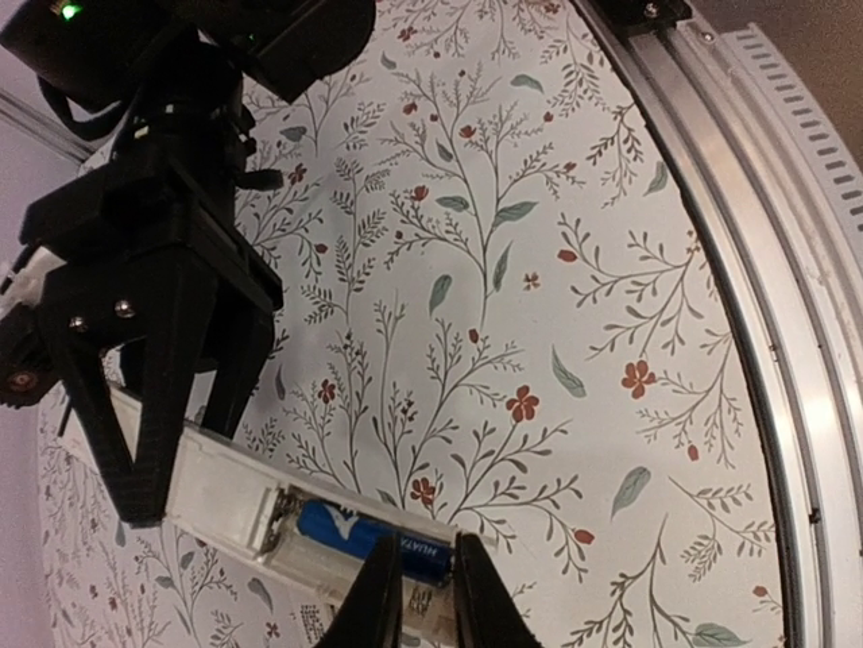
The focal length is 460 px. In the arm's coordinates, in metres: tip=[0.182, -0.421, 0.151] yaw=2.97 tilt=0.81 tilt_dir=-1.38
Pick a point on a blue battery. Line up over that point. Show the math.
Blue battery: at (352, 533)
Spot straight below the gripper: (439, 550)
Offset right in the picture ≈ -0.022 m
Offset up in the picture ≈ 0.002 m
Picture right, in the arm's axes = (cos(yaw), sin(yaw)) = (cos(2.97), sin(2.97)) = (-0.985, 0.171)
Picture up, in the arm's axes = (-sin(yaw), cos(yaw)) = (-0.171, -0.985)
Move = offset right × picture right + offset up × picture up = -0.022 × (-0.985, 0.171) + 0.002 × (-0.171, -0.985) = (0.021, -0.006) m
New position = tip + move = (0.182, -0.421) + (0.021, -0.006) = (0.203, -0.427) m
Distance to move = √(0.021² + (-0.006)²) = 0.022 m
Lined up before the move (within 0.02 m)? 0.022 ≥ 0.02, so no
